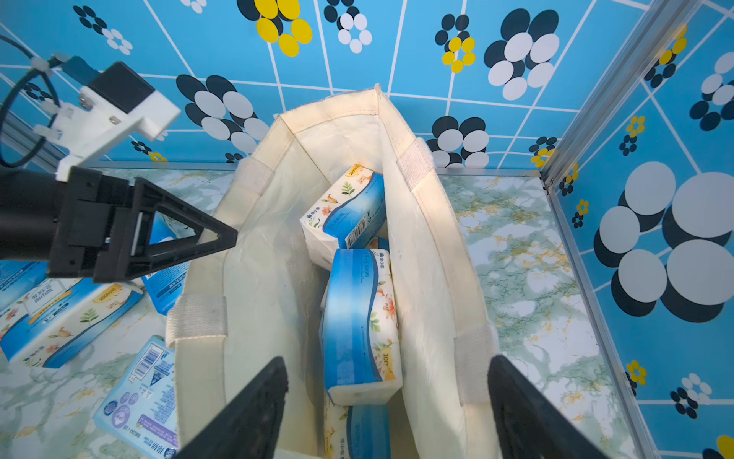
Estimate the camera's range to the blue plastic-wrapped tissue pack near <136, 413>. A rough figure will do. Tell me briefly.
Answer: It's about 31 centimeters away.
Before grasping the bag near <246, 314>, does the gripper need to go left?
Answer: yes
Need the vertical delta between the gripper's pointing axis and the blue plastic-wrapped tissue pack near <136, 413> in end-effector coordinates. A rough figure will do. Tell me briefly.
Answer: The blue plastic-wrapped tissue pack near <136, 413> is 24 centimeters down.
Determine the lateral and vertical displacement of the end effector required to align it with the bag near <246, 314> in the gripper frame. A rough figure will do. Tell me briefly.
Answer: It's 13 centimeters to the left and 9 centimeters down.
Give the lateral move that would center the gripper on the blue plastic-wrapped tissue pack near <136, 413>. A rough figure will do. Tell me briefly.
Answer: My estimate is 30 centimeters to the left.
